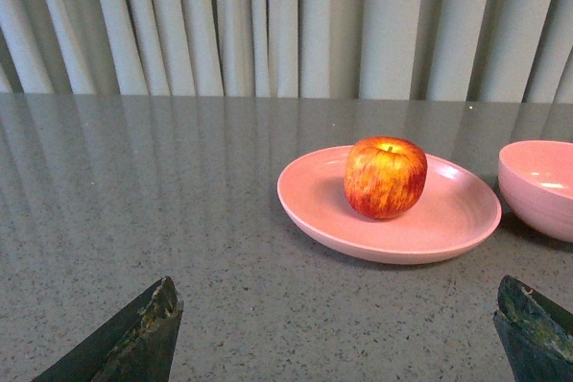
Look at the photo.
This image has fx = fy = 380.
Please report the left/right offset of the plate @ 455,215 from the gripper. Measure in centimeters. right 14
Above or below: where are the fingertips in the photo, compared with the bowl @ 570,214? below
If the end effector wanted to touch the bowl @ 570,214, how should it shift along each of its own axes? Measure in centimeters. right 20, down 8, forward 16
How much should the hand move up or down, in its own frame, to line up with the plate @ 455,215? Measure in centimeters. down 12
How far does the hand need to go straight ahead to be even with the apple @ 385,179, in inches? 8
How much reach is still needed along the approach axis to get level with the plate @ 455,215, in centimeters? 22
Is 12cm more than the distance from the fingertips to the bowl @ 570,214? nope
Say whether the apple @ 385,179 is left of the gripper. nope
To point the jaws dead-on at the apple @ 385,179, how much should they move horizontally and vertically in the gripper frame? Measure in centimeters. right 6, down 7
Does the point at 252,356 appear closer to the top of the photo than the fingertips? nope
